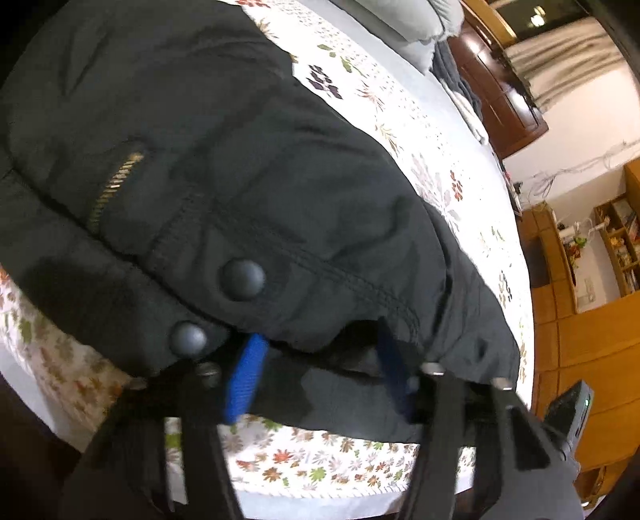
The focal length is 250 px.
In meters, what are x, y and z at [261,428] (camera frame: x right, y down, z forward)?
(-0.036, 0.097, 0.119)

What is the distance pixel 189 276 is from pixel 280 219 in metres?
0.053

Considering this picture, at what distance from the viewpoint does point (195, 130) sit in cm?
10.8

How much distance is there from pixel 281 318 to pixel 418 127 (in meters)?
0.569

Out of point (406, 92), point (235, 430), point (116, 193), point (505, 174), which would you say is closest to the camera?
point (116, 193)

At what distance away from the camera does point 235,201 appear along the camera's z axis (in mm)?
114

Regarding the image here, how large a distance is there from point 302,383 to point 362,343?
41 millimetres

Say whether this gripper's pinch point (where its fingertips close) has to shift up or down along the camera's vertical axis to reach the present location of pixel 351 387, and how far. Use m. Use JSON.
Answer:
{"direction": "down", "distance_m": 0.039}

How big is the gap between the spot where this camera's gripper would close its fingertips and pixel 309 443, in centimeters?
8.5

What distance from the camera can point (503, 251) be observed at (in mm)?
586

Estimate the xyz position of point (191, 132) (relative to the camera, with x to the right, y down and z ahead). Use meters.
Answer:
(-0.072, -0.072, 0.107)

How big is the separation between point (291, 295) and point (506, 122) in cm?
216.1

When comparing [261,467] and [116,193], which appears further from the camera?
[261,467]

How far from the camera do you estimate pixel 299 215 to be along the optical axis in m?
0.128

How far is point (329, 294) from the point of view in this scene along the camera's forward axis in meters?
0.126

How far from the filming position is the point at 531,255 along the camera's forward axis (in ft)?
5.554

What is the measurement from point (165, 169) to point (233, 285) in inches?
2.73

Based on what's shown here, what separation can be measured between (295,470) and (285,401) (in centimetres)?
6.4

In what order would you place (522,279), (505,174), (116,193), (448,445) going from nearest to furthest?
(448,445) < (116,193) < (522,279) < (505,174)

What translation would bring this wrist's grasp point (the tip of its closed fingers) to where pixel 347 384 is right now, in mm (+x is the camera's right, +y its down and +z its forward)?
(15, 36, 2)

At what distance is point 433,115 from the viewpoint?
624 mm

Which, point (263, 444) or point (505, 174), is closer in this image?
point (263, 444)

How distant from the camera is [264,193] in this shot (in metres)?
0.120

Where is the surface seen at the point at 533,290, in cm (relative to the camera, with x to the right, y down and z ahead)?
(182.6, 22.8, 154.7)

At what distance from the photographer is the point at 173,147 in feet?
0.336

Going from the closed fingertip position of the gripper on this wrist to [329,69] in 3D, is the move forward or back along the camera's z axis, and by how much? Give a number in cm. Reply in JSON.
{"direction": "forward", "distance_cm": 18.5}

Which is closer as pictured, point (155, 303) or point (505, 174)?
point (155, 303)
